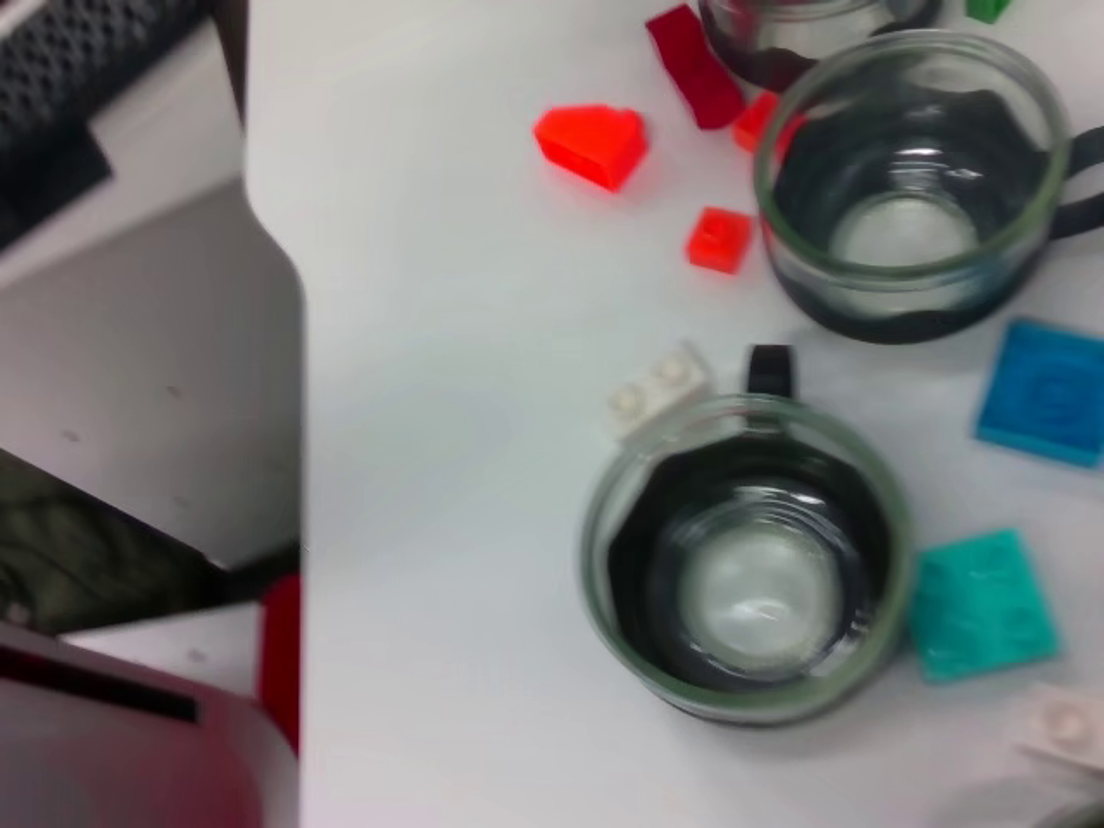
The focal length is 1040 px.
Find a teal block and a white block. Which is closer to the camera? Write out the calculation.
Teal block: at (978, 620), depth: about 25.9 cm
White block: at (677, 380), depth: about 31.6 cm
Compare the depths: 25.9 < 31.6
Closer: teal block
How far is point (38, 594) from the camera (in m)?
1.103
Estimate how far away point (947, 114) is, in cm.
29.7
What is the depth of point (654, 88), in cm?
36.5
